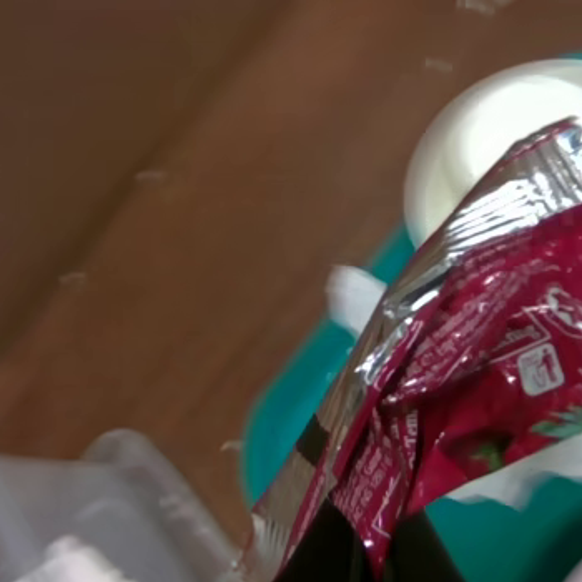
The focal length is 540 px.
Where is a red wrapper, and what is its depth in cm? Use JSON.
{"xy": [562, 340], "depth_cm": 8.4}
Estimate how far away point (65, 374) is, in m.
0.38
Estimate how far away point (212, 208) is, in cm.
36.5
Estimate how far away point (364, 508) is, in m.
0.07
